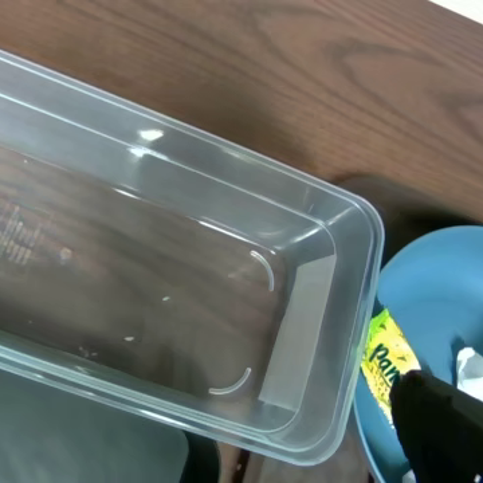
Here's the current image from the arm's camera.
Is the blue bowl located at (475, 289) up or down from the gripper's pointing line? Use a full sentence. To aim directly at the blue bowl located at (475, 289), the end effector must shift, in its own frame, down.
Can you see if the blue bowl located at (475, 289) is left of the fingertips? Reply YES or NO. NO.
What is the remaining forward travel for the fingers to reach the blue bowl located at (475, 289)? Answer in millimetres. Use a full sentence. Along where the gripper points, the separation between its tips and the blue bowl located at (475, 289) is 201 mm.
